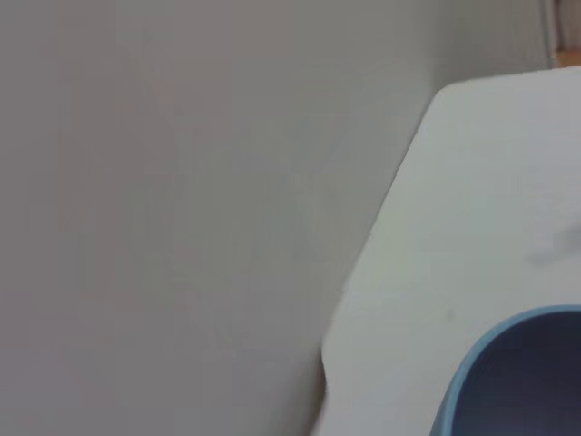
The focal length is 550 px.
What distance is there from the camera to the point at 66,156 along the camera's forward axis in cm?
26.5

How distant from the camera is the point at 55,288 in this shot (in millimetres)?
264

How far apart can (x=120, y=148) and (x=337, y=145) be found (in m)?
0.229

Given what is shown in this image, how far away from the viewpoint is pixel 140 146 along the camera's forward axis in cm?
30.0

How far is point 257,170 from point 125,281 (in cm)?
13.0

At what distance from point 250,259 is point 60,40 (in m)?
0.184

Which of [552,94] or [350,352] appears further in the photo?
[552,94]

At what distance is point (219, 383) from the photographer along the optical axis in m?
0.359

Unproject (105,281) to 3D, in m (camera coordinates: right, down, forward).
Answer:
(-0.092, 0.031, 0.286)

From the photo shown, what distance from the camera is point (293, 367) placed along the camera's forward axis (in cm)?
42.7

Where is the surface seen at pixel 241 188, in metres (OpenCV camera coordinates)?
(-0.029, -0.022, 0.373)

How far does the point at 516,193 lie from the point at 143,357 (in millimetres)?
351

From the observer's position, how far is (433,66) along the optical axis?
2.139ft

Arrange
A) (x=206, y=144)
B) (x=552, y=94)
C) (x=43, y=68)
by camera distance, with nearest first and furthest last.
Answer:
1. (x=43, y=68)
2. (x=206, y=144)
3. (x=552, y=94)

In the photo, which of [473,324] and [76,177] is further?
[473,324]

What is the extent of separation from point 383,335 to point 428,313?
0.128ft

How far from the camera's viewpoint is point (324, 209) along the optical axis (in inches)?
18.19

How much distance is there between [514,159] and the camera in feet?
1.722

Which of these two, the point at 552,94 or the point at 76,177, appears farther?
the point at 552,94

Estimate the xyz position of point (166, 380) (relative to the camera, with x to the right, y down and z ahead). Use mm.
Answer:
(-68, 93, 323)

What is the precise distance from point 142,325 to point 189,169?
0.095 m

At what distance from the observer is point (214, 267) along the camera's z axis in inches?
13.91

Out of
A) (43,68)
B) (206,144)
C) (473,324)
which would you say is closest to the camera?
(43,68)
